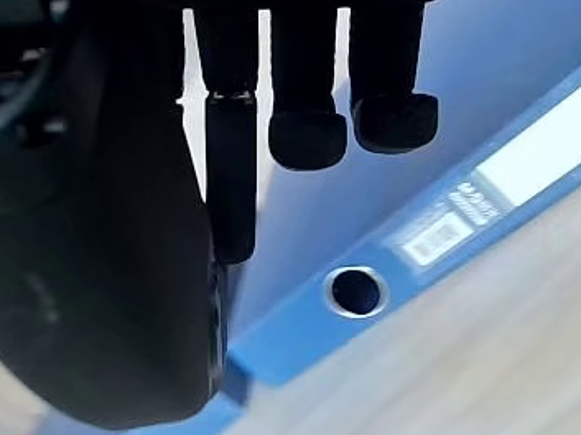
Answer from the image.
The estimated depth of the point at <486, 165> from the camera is 194mm.
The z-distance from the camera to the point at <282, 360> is 255mm.
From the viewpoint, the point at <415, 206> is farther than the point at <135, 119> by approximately 152mm.
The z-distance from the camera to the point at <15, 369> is 66mm.
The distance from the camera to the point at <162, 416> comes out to 85mm.
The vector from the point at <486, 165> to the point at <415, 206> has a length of 32mm.
